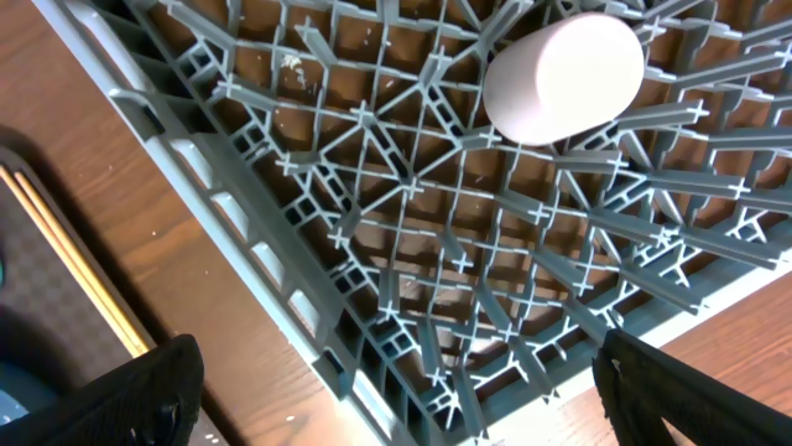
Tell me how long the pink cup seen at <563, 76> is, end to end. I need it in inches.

It's about 3.7 in long.

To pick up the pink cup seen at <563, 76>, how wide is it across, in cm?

That'd be about 6.0 cm.

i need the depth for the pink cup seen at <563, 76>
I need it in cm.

Depth: 20.9 cm.

